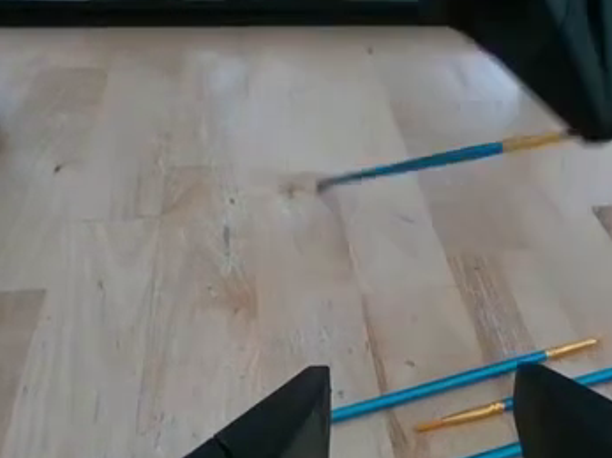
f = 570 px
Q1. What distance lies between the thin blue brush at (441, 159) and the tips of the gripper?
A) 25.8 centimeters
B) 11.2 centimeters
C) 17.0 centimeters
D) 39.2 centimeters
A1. A) 25.8 centimeters

